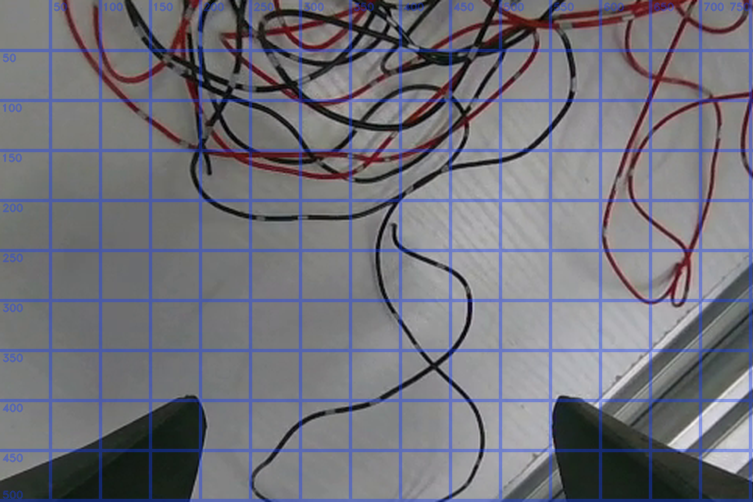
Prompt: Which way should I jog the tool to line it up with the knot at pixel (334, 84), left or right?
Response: left

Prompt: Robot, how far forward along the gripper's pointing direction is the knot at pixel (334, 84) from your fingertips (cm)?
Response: 9.3

